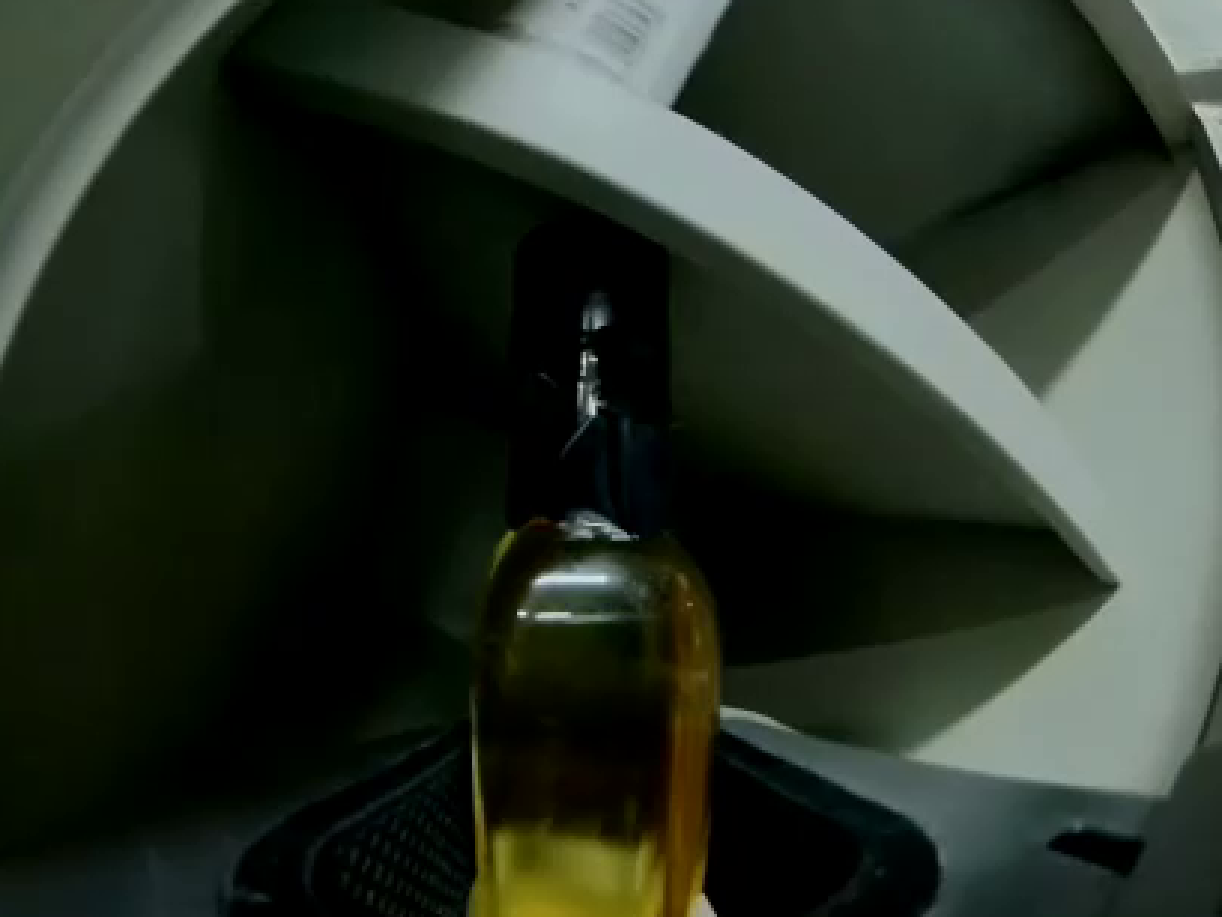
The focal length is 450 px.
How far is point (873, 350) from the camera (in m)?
0.073
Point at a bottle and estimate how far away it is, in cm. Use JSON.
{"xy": [596, 679], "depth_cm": 6.9}
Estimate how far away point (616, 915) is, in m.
0.069
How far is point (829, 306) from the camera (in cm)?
6.9
